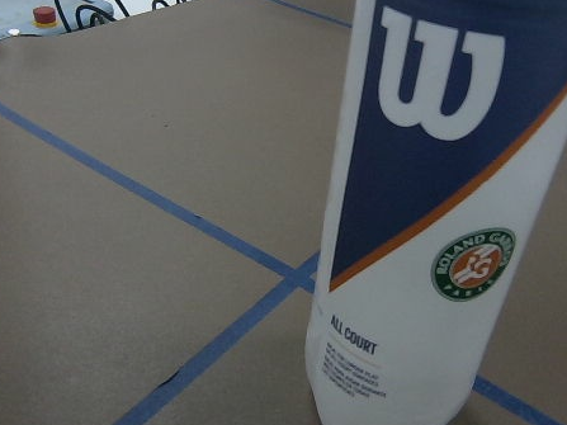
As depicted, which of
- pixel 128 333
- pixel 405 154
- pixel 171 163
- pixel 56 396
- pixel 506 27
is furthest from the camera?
pixel 171 163

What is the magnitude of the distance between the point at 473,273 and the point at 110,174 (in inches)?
11.77

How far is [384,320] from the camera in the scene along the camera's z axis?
20.6 centimetres

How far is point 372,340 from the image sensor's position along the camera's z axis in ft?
0.702

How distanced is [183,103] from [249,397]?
304 mm

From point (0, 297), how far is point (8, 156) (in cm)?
14.4

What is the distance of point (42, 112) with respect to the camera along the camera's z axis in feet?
1.583

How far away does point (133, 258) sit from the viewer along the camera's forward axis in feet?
1.154

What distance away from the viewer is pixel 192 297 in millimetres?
329

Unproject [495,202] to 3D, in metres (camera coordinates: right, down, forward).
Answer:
(0.062, -0.003, 0.170)

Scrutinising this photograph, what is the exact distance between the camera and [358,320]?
0.213 m

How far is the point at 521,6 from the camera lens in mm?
135

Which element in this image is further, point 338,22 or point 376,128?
point 338,22

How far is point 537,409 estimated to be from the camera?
0.933 feet

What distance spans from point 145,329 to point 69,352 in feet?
0.123

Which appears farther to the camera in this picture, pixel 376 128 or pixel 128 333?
pixel 128 333

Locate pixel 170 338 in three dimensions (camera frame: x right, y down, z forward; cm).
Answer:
(-5.8, 6.4, 30.6)

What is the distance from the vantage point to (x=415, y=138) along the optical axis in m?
0.164

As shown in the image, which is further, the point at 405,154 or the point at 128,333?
the point at 128,333

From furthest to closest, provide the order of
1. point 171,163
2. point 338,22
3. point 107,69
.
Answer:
point 338,22 → point 107,69 → point 171,163

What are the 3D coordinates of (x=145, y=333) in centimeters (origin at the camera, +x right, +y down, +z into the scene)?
(-7.1, 6.2, 30.8)

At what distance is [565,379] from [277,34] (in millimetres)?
486

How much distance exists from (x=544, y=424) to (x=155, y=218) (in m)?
0.250
